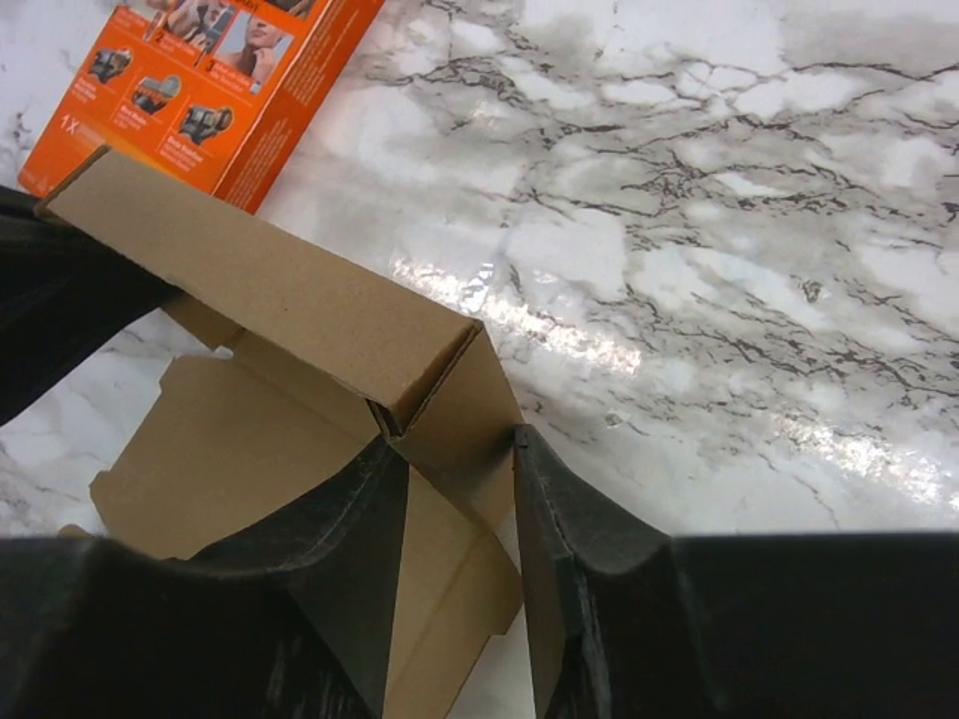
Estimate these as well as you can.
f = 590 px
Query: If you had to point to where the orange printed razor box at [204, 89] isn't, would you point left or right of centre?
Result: right
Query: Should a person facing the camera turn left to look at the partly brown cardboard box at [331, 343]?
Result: no
